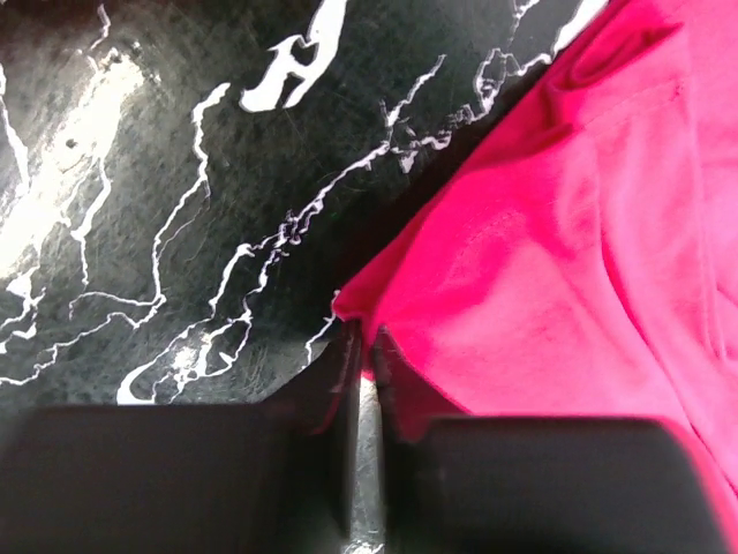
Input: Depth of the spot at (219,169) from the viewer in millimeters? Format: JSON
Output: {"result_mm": 123}
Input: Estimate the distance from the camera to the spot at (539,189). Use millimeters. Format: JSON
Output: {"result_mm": 144}
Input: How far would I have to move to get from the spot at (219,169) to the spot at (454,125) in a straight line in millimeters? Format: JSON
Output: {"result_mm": 71}
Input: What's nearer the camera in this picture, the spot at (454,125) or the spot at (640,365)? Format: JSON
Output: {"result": "spot at (454,125)"}
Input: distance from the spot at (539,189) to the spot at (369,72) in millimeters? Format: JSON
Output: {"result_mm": 64}
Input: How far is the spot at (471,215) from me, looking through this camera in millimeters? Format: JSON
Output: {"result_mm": 144}
